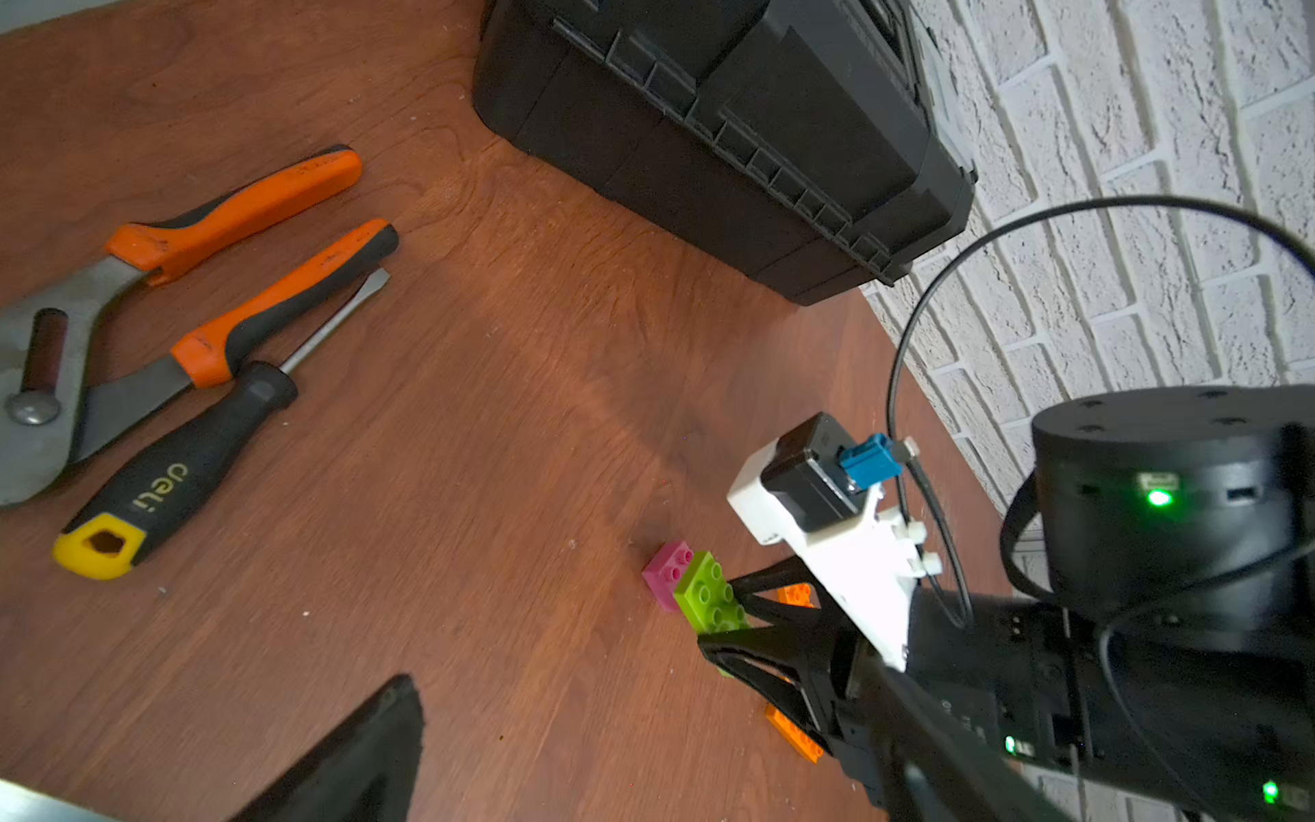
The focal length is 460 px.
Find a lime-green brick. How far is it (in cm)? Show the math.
Location: (705, 597)
Opposite edges: (682, 612), (730, 585)
Span in pixels = √((730 - 682)² + (612 - 585)²) = 55 px
Real span ≈ 3.6 cm
Distance = focal length × real span / span in pixels = 460 × 3.6 / 55 = 30.1 cm
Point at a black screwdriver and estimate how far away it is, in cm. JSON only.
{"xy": [171, 477], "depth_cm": 16.3}
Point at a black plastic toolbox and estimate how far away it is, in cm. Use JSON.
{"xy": [760, 121], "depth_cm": 30.0}
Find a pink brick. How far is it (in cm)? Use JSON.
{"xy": [668, 563], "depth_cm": 30.7}
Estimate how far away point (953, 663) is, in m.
0.196
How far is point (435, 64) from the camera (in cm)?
29.2
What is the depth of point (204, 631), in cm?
17.8
